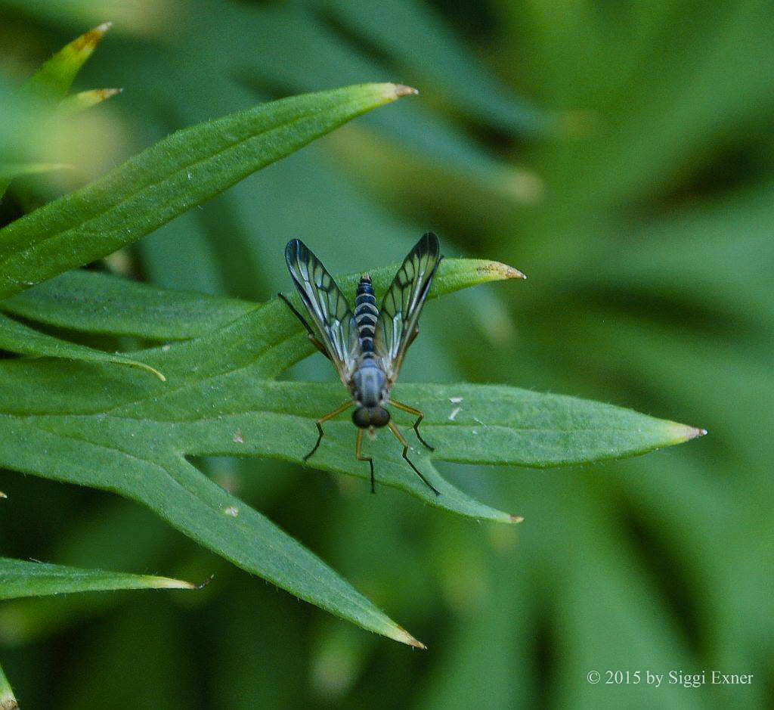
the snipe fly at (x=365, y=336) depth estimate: 8 centimetres
